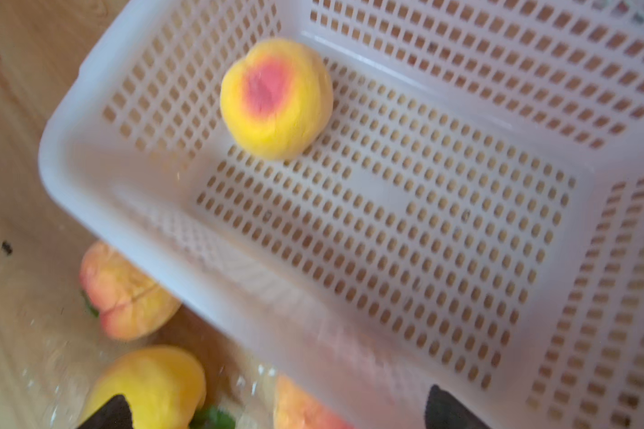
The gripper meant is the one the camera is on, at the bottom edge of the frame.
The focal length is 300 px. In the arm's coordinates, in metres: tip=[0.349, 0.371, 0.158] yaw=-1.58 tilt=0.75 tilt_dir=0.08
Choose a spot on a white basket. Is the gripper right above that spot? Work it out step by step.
White basket: pixel (484, 245)
Where the gripper would land: (288, 389)
Offset right in the image ≈ 0.144 m
Offset up in the image ≈ 0.082 m
Image right, in the arm's axes = (cos(yaw), sin(yaw)) = (cos(-1.58), sin(-1.58)) = (-0.009, -1.000)
Image up, in the arm's axes = (-sin(yaw), cos(yaw)) = (1.000, -0.009)
Move = offset right × image right + offset up × image up = 0.144 × (-0.009, -1.000) + 0.082 × (1.000, -0.009) = (0.081, -0.145) m
New position = tip + move = (0.349, 0.371) + (0.081, -0.145) = (0.430, 0.226) m
Distance to move = √(0.081² + (-0.145)²) = 0.166 m
Lined up (within 0.02 m)? 0.166 ≥ 0.02, so no
